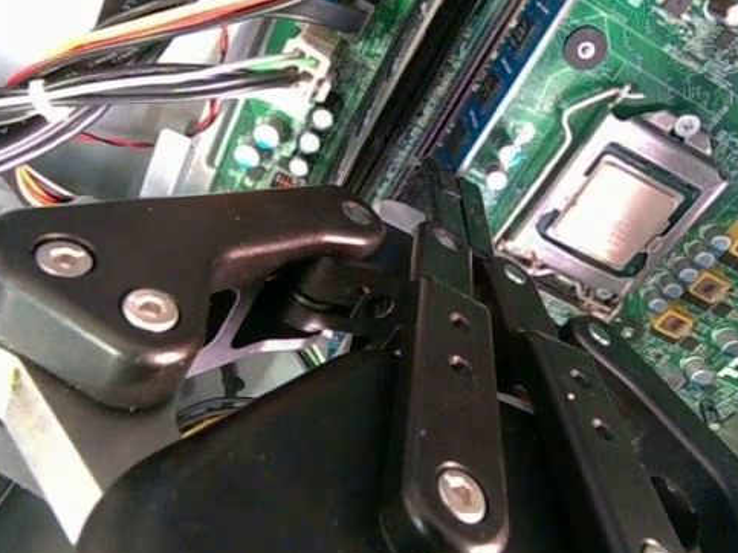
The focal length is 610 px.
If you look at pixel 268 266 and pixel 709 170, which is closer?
pixel 268 266

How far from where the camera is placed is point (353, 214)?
0.12m

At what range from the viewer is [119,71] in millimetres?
129

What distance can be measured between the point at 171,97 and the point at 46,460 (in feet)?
0.29

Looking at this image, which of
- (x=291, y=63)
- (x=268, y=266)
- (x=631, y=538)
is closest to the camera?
(x=631, y=538)

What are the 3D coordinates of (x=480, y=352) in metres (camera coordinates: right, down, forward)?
(0.017, 0.011, 0.092)

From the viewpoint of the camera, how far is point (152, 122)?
208mm

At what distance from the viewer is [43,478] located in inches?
2.89

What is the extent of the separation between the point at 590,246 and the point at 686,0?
77 millimetres

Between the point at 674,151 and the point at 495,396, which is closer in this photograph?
the point at 495,396

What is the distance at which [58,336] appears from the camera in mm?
72

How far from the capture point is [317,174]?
0.613 ft

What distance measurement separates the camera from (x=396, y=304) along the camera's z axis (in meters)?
0.11

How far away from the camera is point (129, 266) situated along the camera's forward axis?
0.08m

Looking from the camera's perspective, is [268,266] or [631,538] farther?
[268,266]

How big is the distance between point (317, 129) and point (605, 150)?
0.283 ft

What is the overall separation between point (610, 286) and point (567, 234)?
2.7 centimetres

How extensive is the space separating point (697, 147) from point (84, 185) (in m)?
0.21

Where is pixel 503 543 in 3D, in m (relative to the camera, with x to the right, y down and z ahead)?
(0.015, 0.029, 0.066)

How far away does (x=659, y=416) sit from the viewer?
0.344ft

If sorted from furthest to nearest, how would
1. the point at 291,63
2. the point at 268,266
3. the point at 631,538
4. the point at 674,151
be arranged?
the point at 674,151 > the point at 291,63 > the point at 268,266 > the point at 631,538

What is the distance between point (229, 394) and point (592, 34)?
0.21 m

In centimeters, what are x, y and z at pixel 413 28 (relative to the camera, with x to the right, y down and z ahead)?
(1.2, -6.6, 15.6)
